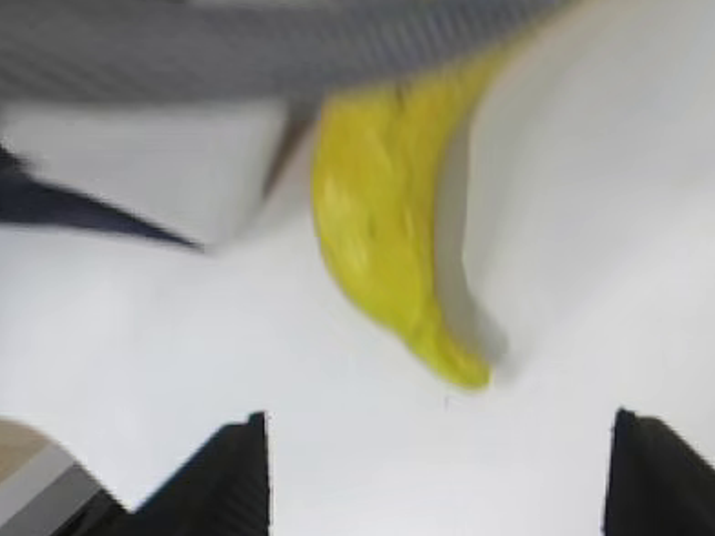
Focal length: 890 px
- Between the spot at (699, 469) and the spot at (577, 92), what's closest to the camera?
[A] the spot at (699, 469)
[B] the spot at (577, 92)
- [A]
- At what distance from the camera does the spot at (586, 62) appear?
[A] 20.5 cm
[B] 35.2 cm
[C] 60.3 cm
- [B]
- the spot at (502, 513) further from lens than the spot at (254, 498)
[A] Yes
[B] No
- [A]
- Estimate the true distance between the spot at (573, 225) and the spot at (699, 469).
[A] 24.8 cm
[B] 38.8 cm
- [A]
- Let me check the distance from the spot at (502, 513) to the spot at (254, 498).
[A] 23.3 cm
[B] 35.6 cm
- [A]
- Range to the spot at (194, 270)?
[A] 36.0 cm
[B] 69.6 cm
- [A]
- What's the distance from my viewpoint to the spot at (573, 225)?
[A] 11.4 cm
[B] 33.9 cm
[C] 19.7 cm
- [B]
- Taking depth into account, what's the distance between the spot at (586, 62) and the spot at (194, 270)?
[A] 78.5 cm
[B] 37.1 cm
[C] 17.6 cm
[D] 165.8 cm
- [C]
